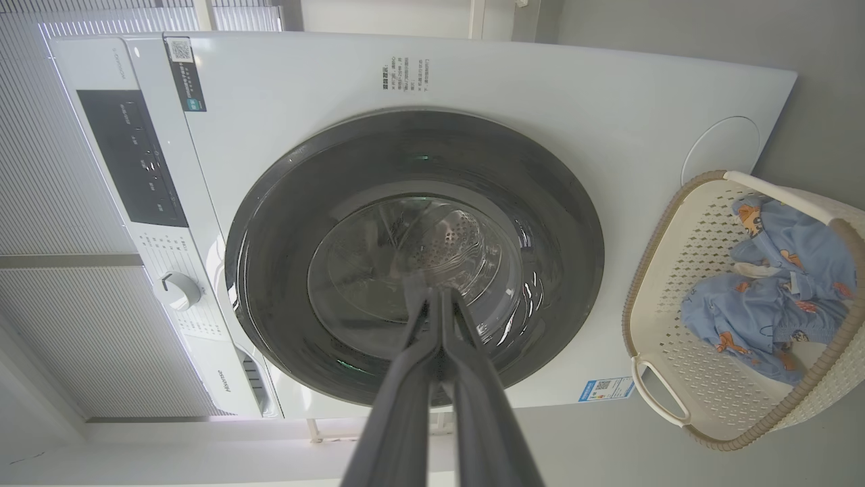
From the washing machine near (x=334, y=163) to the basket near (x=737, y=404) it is 54.0 centimeters.
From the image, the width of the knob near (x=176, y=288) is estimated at 4.9 centimeters.
